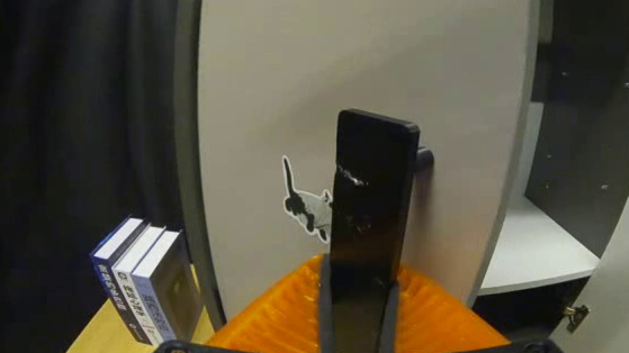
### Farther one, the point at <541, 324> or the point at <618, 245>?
The farther one is the point at <541, 324>.

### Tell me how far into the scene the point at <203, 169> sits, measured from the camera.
Its depth is about 299 millimeters.

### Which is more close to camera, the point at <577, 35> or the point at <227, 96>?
The point at <227, 96> is nearer.

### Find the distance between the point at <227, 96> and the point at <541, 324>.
It's about 627 millimeters.

